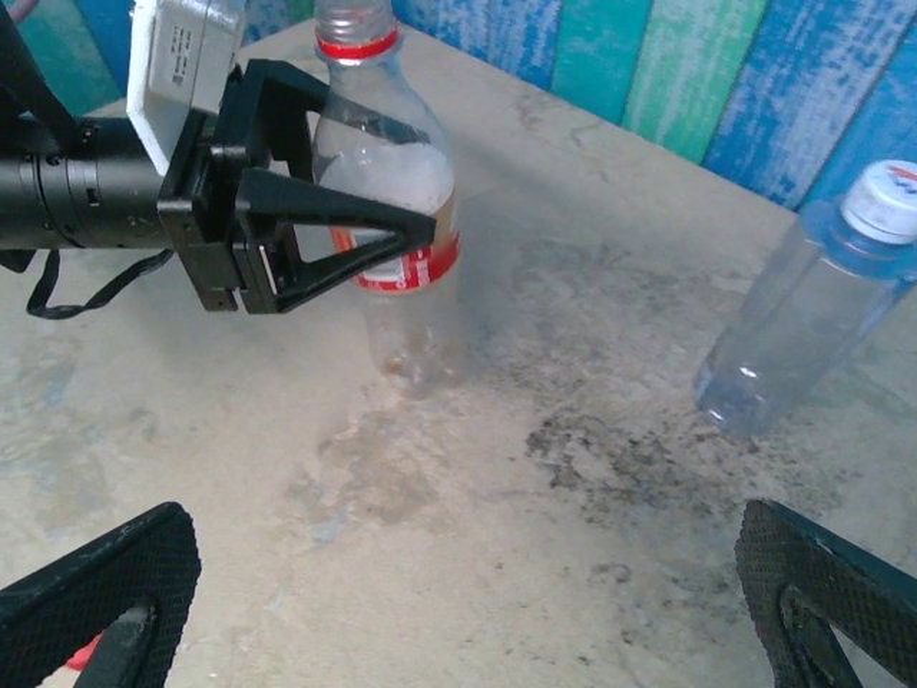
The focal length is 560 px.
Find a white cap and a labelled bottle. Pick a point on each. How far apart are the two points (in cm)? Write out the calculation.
White cap: at (887, 201), depth ≈ 21.6 cm
Labelled bottle: at (389, 188), depth ≈ 23.4 cm
Gap across the image ≈ 19.6 cm
Depth gap = 23.4 − 21.6 = 1.8 cm
Total distance = √(gap across the image² + depth gap²) = √(19.6² + 1.8²) = 19.7 cm
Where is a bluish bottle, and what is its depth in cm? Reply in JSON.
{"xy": [803, 317], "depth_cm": 26.3}
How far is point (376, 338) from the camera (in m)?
0.339
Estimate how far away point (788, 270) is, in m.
0.258
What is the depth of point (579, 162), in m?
0.524
